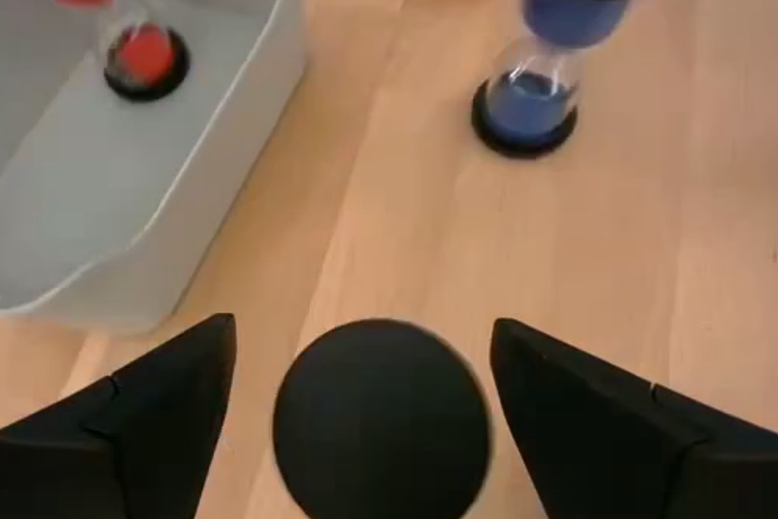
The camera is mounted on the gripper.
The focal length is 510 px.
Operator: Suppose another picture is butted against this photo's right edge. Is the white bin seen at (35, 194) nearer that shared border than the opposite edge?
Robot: no
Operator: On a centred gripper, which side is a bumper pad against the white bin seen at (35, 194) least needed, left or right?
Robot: right
